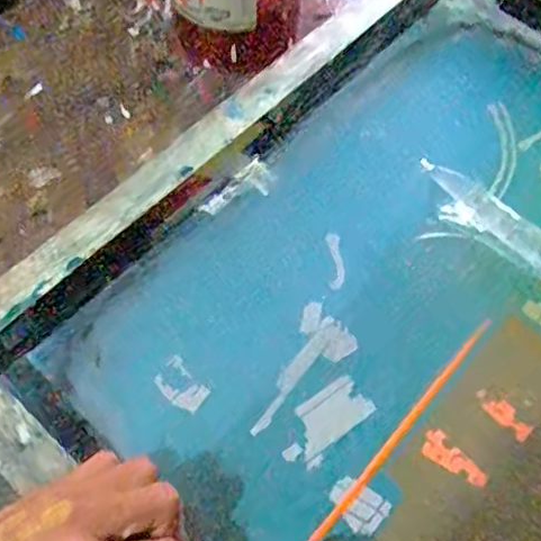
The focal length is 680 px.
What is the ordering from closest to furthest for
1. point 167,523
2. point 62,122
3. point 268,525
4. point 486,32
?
point 167,523 → point 268,525 → point 62,122 → point 486,32

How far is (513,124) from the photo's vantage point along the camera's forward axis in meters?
0.53

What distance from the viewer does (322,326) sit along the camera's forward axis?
1.489 feet

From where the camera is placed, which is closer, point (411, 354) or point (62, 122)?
point (411, 354)

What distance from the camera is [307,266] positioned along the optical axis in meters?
0.48

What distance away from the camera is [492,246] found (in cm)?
47.7

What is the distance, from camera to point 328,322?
17.94 inches

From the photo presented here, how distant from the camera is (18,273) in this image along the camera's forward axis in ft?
1.39

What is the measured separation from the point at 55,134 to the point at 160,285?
0.527 feet

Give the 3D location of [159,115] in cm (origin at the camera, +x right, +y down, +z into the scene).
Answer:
(-8.9, -12.4, 53.6)

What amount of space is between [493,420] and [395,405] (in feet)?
0.19

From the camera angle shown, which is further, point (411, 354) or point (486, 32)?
point (486, 32)

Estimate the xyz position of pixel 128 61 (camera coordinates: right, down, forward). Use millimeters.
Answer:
(-119, -176, 562)

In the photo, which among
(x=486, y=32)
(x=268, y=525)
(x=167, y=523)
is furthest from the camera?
(x=486, y=32)

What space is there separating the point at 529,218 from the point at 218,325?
23.6 cm

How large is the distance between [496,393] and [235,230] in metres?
0.20

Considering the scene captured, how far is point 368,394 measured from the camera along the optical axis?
434 millimetres

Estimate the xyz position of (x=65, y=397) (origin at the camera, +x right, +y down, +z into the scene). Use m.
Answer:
(-0.127, 0.078, 0.430)

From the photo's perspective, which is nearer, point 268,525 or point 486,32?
point 268,525

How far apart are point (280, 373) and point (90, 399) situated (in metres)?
0.12

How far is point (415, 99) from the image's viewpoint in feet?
1.80

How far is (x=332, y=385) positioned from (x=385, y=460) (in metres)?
0.05

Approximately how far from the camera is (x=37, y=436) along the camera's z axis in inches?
14.84
